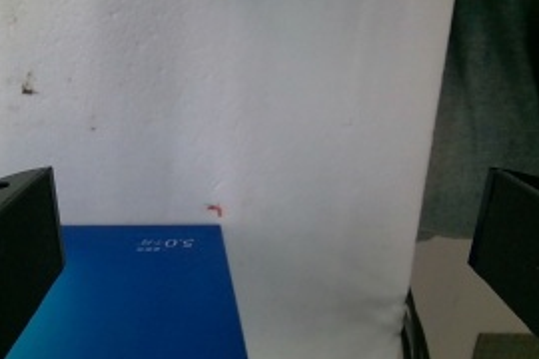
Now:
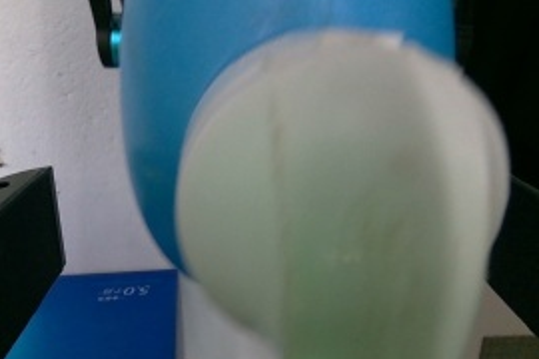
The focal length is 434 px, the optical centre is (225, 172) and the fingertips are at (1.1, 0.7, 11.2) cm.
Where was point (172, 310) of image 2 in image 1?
[222, 267]
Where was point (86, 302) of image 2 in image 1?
[122, 254]
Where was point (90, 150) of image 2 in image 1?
[134, 81]
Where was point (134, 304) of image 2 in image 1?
[178, 258]
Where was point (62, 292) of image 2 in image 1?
[95, 243]
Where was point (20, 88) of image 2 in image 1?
[60, 2]
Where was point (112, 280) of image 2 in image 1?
[151, 231]
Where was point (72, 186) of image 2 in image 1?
[111, 123]
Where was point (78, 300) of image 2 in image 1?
[113, 252]
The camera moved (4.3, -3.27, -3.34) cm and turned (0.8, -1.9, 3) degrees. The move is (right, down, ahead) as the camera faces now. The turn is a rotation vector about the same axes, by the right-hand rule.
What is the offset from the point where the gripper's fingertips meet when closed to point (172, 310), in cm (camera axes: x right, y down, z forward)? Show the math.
Same point in image 1: (222, 267)
Lens distortion: small
With the camera's turn undone = (222, 267) rotated by (-0.8, 1.9, -3) degrees = (242, 273)
Disparity in x = 242 − 172 = 70 px
Pixels from centre = 242 − 225 = 17 px
Depth = (focal length × move right − pixels from centre × move ahead) ÷ disparity = (434 × 4.3 − 17 × (-3.34)) ÷ 70 = (1866.2 − (-56.78)) ÷ 70 = 1922.98 ÷ 70 = 27.5 cm
Right of the camera = (x − centre x) × depth ÷ focal length = (172 − 225) × 27.5 ÷ 434 = -3.4 cm
Down from the camera = (y − centre y) × depth ÷ focal length = (310 − 172) × 27.5 ÷ 434 = 8.7 cm
From the fingertips = (right, down, depth) − fingertips = (-3.4, 8.7, 27.5) − (1.1, 0.7, 11.2) = (-4.5, 8.0, 16.3) cm
Between the fingers? no
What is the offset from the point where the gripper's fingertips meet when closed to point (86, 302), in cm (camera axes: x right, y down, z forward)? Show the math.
Same point in image 1: (122, 254)
Lens distortion: small
With the camera's turn undone = (122, 254) rotated by (-0.8, 1.9, -3) degrees = (141, 265)
Disparity in x = 141 − 86 = 55 px
Pixels from centre = 141 − 225 = -84 px
Depth = (focal length × move right − pixels from centre × move ahead) ÷ disparity = (434 × 4.3 − (-84) × (-3.34)) ÷ 55 = (1866.2 − 280.56) ÷ 55 = 1585.64 ÷ 55 = 28.8 cm
Right of the camera = (x − centre x) × depth ÷ focal length = (86 − 225) × 28.8 ÷ 434 = -9.2 cm
Down from the camera = (y − centre y) × depth ÷ focal length = (302 − 172) × 28.8 ÷ 434 = 8.6 cm
From the fingertips = (right, down, depth) − fingertips = (-9.2, 8.6, 28.8) − (1.1, 0.7, 11.2) = (-10.3, 7.9, 17.6) cm
Between the fingers? no
